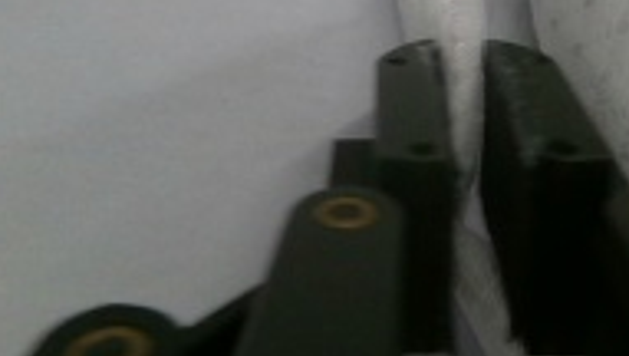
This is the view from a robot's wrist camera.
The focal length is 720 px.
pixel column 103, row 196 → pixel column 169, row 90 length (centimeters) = 1.8
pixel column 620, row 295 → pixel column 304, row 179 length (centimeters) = 5.7
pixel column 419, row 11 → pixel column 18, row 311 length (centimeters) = 6.9
